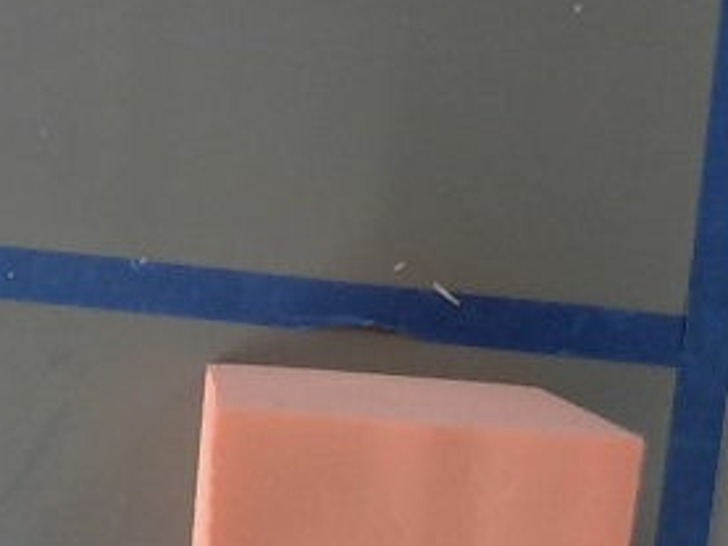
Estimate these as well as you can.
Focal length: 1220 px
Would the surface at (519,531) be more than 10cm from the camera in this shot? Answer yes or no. Yes
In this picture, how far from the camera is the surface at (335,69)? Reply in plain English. Its depth is about 22.6cm.
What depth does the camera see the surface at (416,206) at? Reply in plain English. 22.8cm or so.
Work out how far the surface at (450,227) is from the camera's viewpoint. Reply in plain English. Maybe 22.9cm.
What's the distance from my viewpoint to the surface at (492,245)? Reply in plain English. 23.0cm or so.
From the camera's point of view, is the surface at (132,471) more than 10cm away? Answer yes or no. Yes
